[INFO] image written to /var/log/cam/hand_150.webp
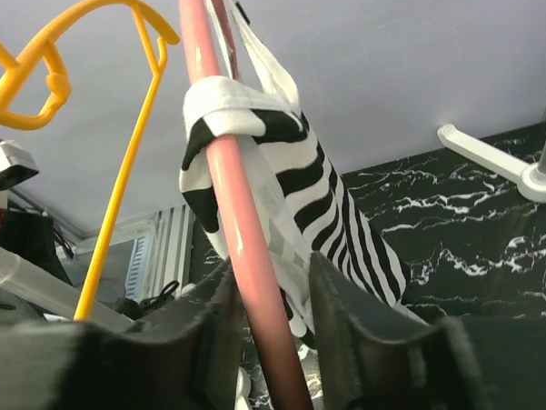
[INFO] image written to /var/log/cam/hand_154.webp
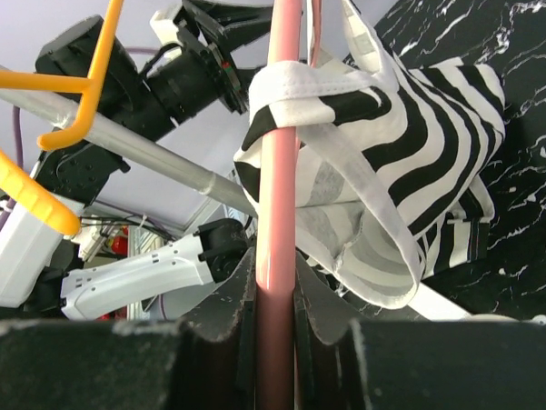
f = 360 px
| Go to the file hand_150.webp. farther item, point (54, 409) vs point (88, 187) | Point (88, 187) |
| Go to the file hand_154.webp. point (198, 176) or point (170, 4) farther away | Point (170, 4) |
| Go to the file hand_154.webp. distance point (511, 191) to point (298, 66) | 36 cm |
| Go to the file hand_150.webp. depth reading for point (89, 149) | 65 cm |
